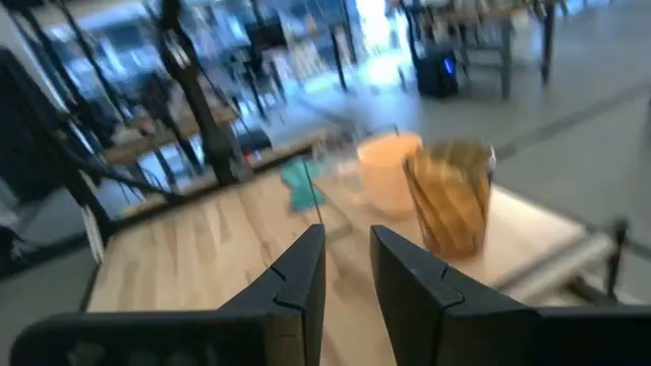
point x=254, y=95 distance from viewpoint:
16.0 feet
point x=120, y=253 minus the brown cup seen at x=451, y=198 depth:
1.7 feet
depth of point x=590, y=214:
5.8 feet
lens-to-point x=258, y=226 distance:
2.6 feet
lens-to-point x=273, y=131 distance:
13.9 feet
